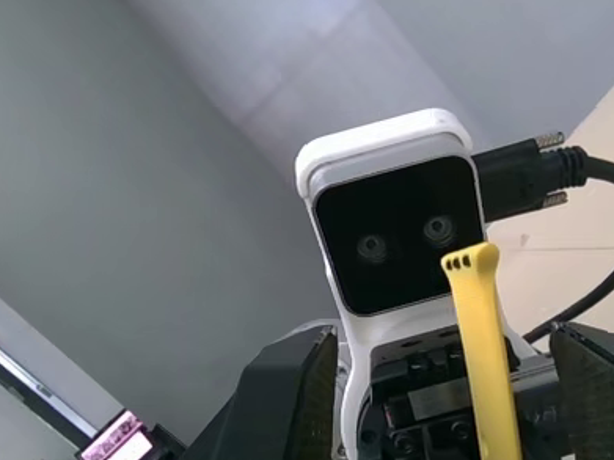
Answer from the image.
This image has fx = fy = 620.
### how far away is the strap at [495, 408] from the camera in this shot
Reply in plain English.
Maybe 4.2in.

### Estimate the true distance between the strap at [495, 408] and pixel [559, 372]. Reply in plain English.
~0.7in

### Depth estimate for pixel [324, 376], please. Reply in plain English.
Its depth is about 3.3in.

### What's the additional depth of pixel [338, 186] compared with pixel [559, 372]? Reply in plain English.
About 2.6in.

